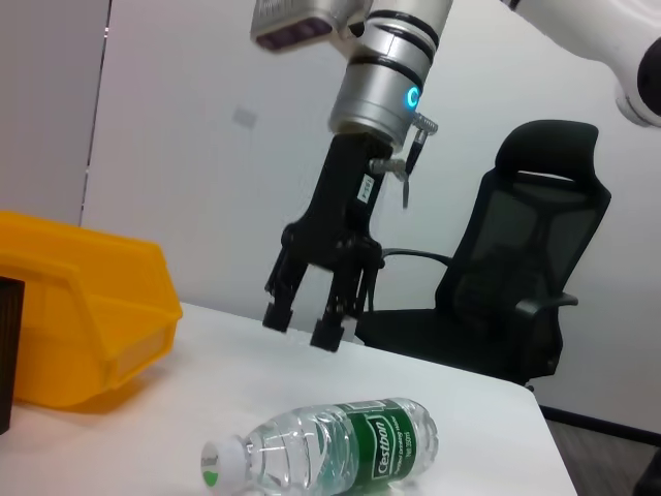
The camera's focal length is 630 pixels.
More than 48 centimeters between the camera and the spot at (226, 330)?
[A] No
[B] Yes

[B]

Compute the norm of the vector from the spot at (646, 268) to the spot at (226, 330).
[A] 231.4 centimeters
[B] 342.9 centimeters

[A]

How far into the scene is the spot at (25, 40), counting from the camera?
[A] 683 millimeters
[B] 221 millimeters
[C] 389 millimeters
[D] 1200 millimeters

[A]

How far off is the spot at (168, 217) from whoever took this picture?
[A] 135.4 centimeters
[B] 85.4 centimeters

[B]

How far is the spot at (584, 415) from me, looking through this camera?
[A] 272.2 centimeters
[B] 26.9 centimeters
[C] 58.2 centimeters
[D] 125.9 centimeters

[A]

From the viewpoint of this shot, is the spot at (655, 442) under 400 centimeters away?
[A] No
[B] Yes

[B]

